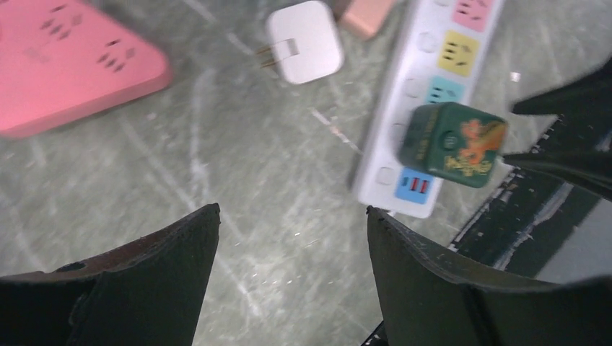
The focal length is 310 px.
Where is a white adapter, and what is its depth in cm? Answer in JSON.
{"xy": [300, 25], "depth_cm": 27.1}
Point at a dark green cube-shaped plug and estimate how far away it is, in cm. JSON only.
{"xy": [455, 135], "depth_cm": 22.6}
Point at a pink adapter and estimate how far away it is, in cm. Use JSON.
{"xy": [79, 65], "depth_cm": 23.0}
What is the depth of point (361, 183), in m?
0.291
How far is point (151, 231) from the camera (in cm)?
29.5
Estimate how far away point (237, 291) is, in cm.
31.8
